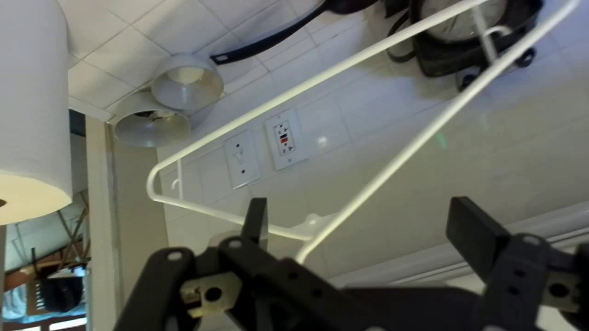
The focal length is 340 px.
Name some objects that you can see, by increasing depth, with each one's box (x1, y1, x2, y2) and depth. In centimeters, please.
1. white paper towel roll: [0, 0, 72, 224]; 33.8 cm
2. black kitchen appliance: [389, 0, 543, 89]; 53.6 cm
3. white bowl: [151, 54, 224, 111]; 63.7 cm
4. white electrical outlet: [265, 109, 307, 170]; 65.8 cm
5. white electrical outlet: [224, 130, 261, 189]; 69.4 cm
6. white bowl: [109, 91, 191, 147]; 71.6 cm

